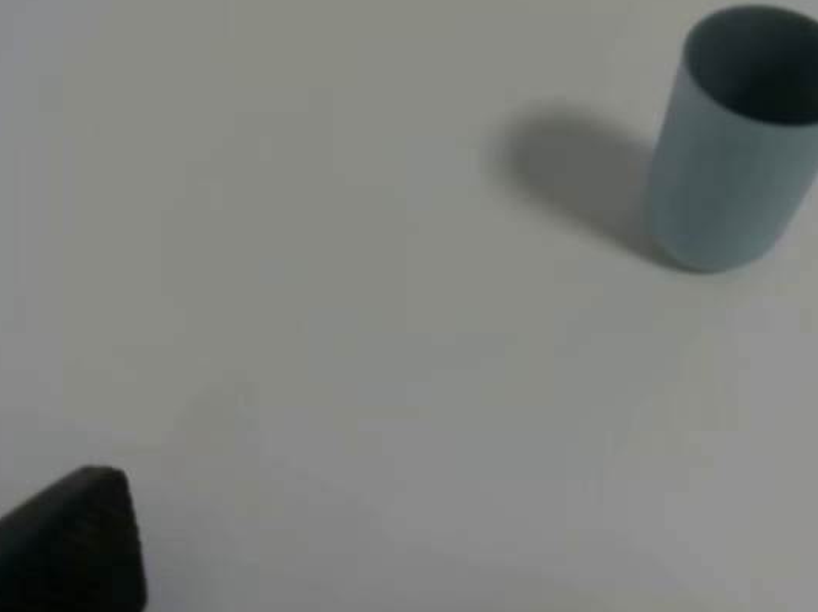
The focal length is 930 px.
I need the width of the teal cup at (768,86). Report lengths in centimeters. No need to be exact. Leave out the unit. 6
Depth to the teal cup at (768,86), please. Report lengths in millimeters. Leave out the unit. 361
